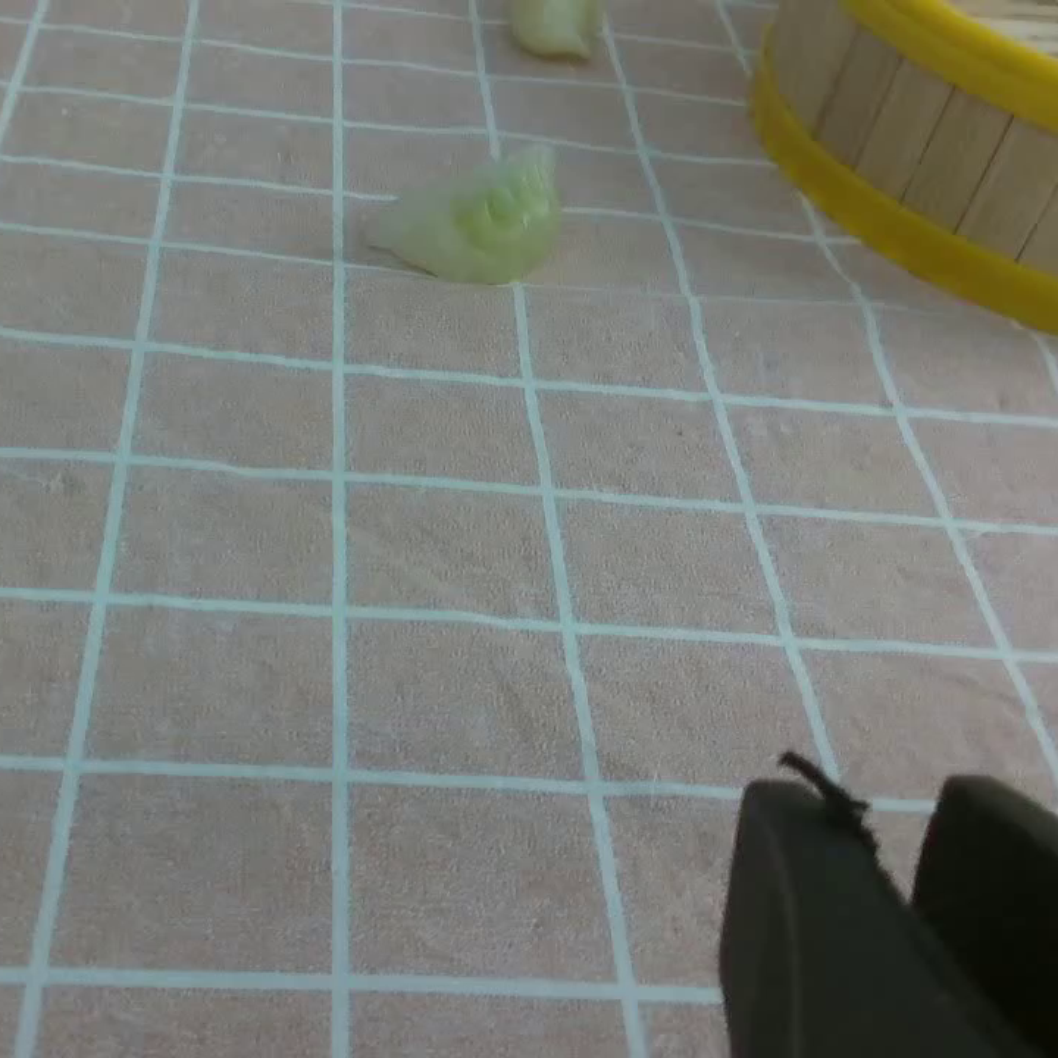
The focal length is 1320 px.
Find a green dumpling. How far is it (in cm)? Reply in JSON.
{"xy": [482, 225], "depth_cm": 35.9}
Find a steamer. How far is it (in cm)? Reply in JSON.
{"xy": [1019, 193], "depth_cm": 36.1}
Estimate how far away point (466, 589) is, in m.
0.28
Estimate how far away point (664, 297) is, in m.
0.37
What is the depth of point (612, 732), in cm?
26.4
